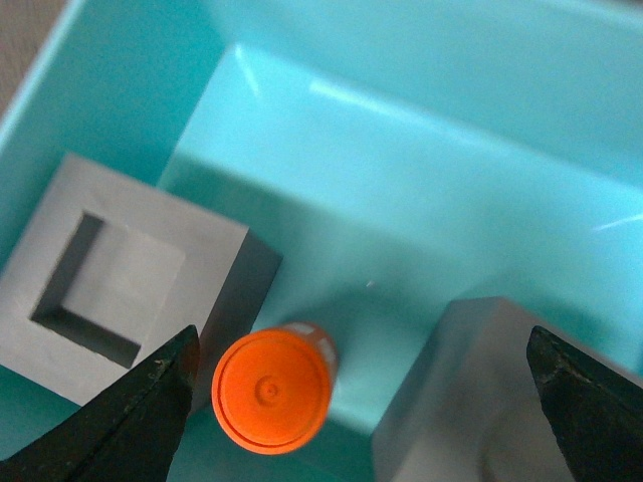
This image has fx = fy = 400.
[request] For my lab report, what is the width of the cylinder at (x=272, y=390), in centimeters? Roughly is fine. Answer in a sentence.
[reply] The cylinder at (x=272, y=390) is roughly 5 cm across.
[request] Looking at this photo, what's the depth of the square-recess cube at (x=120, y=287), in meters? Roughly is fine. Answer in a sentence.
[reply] Seen from the camera, the square-recess cube at (x=120, y=287) lies at a depth of 0.17 m.
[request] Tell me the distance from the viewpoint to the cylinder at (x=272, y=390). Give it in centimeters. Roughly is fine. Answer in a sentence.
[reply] The cylinder at (x=272, y=390) sits 15 cm from the camera.
